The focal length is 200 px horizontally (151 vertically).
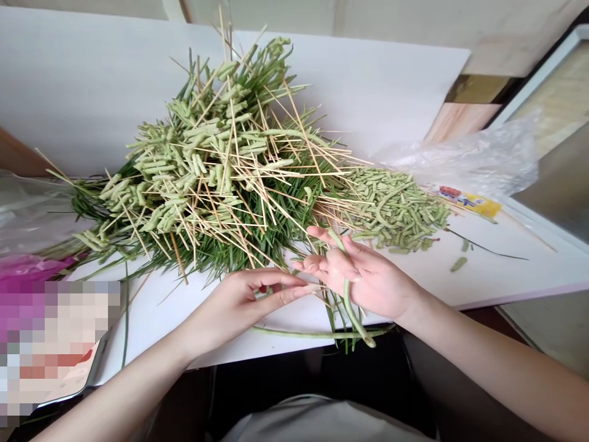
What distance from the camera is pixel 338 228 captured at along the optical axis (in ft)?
1.40

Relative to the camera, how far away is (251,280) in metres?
0.20

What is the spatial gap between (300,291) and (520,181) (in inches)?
26.76

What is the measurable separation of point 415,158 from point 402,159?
0.03 m

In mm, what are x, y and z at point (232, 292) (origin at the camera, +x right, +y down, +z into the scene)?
(-57, 90, 188)

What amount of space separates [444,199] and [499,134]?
0.667ft

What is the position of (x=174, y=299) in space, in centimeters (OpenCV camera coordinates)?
(-18.4, 16.3, 31.7)

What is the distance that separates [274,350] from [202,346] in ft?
0.43

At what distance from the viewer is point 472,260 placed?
0.35 m

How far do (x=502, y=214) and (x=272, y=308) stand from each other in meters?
0.62

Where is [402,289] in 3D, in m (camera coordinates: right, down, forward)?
(0.104, 0.087, 0.176)

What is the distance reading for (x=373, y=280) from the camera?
18.2 cm

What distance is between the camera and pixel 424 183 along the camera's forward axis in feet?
1.88

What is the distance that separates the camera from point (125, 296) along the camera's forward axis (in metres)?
0.32

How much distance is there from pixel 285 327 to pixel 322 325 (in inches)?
2.05

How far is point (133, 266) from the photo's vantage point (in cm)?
36.3

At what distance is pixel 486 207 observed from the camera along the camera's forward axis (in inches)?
18.64

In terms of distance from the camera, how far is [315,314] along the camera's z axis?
28.8 centimetres
